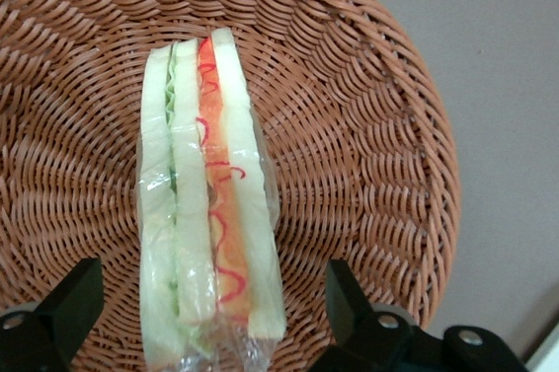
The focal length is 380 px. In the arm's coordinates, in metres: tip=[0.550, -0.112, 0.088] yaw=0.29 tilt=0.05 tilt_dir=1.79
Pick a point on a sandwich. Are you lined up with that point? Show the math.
Sandwich: pixel (207, 216)
Going straight down, the gripper lands at: (217, 265)
Gap right in the picture ≈ -0.001 m
Gap up in the picture ≈ 0.028 m
Picture right, in the arm's axes = (cos(yaw), sin(yaw)) = (cos(0.29), sin(0.29)) = (0.958, 0.286)
Picture up, in the arm's axes = (-sin(yaw), cos(yaw)) = (-0.286, 0.958)
Move = gap right × picture right + gap up × picture up = -0.001 × (0.958, 0.286) + 0.028 × (-0.286, 0.958) = (-0.009, 0.027) m
Goal = tip + move = (0.550, -0.112) + (-0.009, 0.027) = (0.541, -0.085) m
Distance to move = √((-0.009)² + 0.027²) = 0.028 m
Lined up (within 0.02 m)? 0.028 ≥ 0.02, so no
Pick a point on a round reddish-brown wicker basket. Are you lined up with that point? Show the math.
Round reddish-brown wicker basket: pixel (371, 138)
Going straight down, the gripper lands at: (217, 265)
Gap right in the picture ≈ 0.086 m
Gap up in the picture ≈ 0.047 m
Picture right, in the arm's axes = (cos(yaw), sin(yaw)) = (cos(0.29), sin(0.29)) = (0.958, 0.286)
Picture up, in the arm's axes = (-sin(yaw), cos(yaw)) = (-0.286, 0.958)
Move = gap right × picture right + gap up × picture up = 0.086 × (0.958, 0.286) + 0.047 × (-0.286, 0.958) = (0.069, 0.070) m
Goal = tip + move = (0.550, -0.112) + (0.069, 0.070) = (0.619, -0.042) m
Distance to move = √(0.069² + 0.070²) = 0.098 m
Lined up (within 0.02 m)? 0.098 ≥ 0.02, so no
